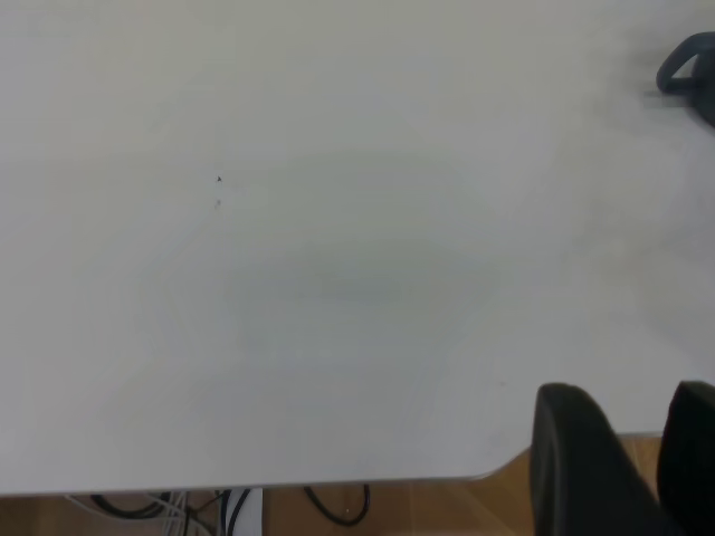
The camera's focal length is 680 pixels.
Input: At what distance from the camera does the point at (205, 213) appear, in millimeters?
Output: 529mm
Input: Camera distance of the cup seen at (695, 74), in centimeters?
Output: 55.8cm
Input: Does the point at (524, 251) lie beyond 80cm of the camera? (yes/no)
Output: no
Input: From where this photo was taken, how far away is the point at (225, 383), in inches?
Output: 18.6in
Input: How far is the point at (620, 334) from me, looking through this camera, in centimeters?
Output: 48.6cm
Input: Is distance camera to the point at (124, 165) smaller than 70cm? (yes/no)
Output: yes
